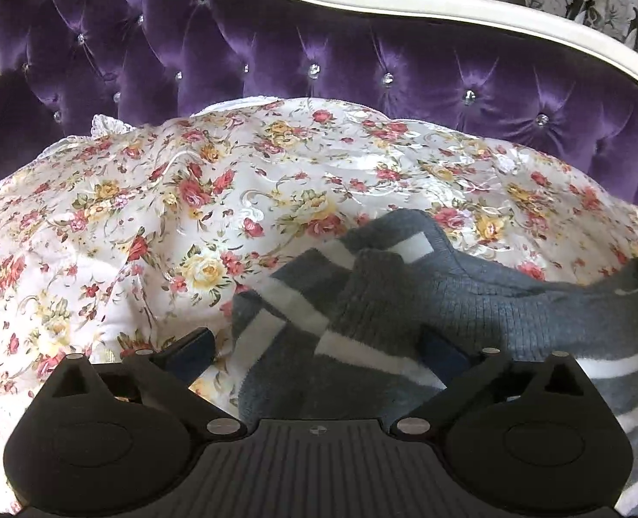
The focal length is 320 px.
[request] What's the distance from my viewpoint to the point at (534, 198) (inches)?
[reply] 9.7 inches
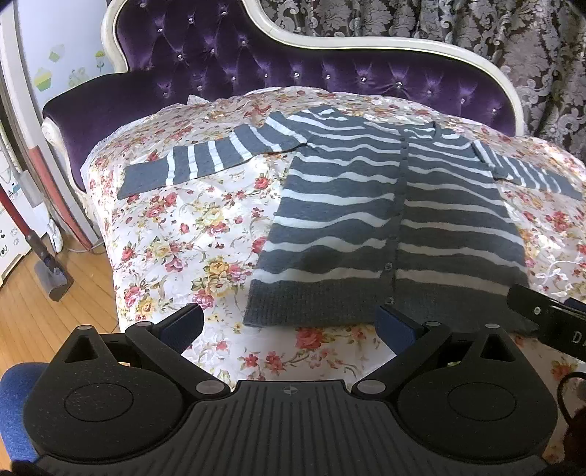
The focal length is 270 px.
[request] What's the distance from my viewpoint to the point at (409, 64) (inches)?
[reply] 21.2 inches
